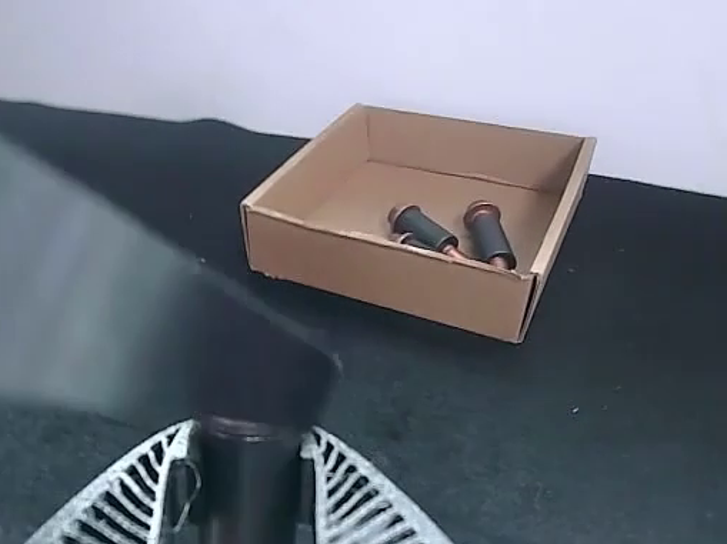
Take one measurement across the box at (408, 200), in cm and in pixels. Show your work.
Physical size ≈ 15.5 cm
Endpoints: (281, 166), (560, 242)
Apparent size = √((560 - 281)² + (242 - 166)²) = 289 px
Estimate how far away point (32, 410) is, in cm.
29.0
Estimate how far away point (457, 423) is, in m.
0.271
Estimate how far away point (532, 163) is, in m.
0.390
